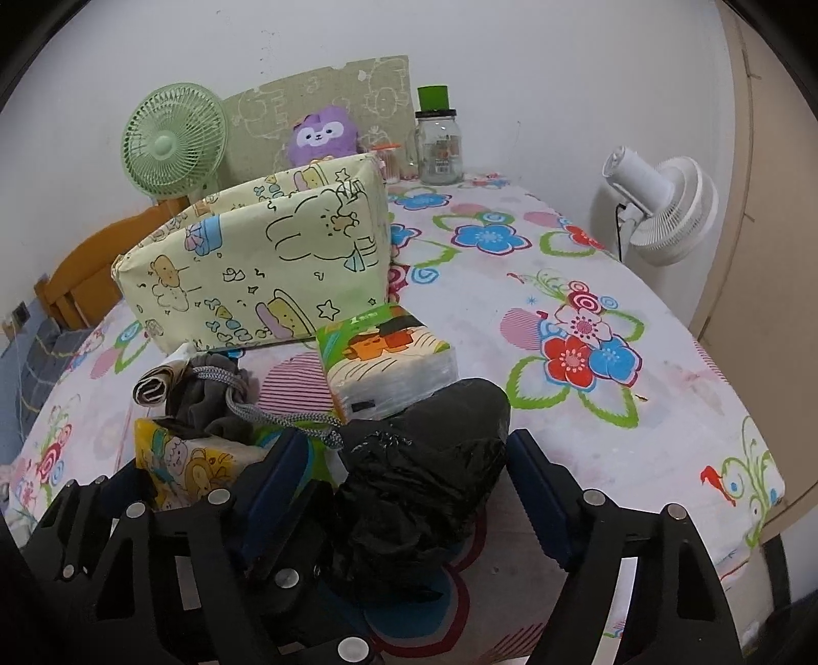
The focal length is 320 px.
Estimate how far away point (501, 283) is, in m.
0.232
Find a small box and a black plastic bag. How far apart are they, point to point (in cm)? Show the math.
Small box: pixel (382, 361), depth ≈ 13.1 cm
Black plastic bag: pixel (424, 467), depth ≈ 9.4 cm
Difference in the image plane ≈ 3.6 cm
Depth difference = 13.1 - 9.4 = 3.7 cm
Total distance = √(difference in the image plane² + depth difference²) = √(3.6² + 3.7²) = 5.2 cm
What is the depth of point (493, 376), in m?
0.165
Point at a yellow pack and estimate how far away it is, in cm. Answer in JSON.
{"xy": [276, 257], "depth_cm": 16.1}
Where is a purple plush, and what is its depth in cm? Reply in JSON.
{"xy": [327, 132], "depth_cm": 46.1}
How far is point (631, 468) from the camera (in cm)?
11.1
